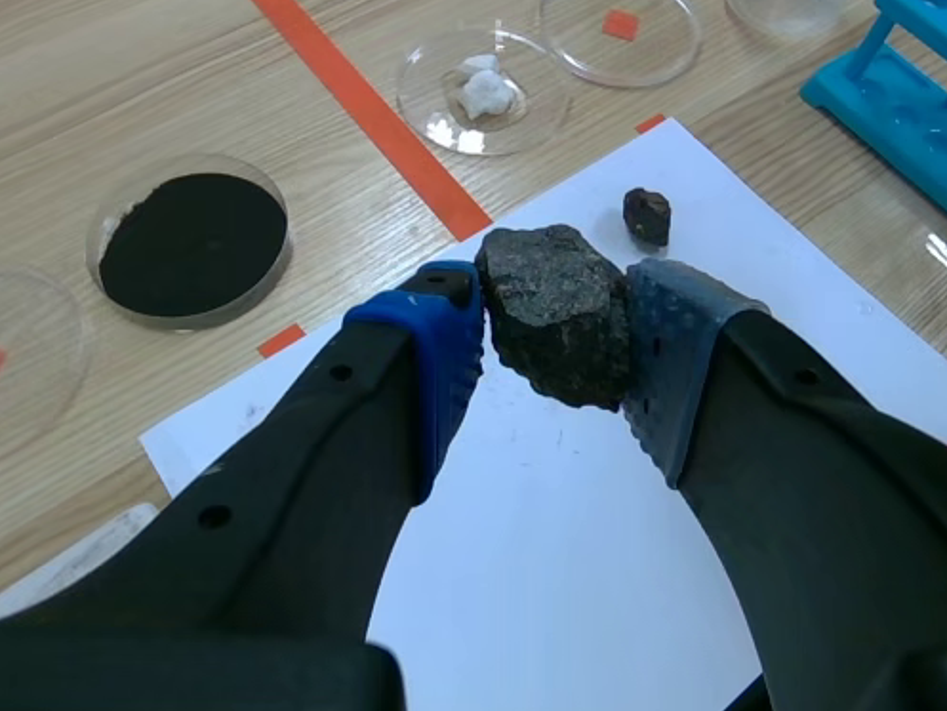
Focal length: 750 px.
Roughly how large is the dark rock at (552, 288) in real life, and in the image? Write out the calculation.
Real span: about 3.7 cm
Endpoints: (549, 228), (558, 399)
Apparent span = sqrt((558 - 549)^2 + (399 - 228)^2) = 171 px
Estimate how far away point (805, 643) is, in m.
0.095
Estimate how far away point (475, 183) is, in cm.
36.6
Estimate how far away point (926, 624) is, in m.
0.075
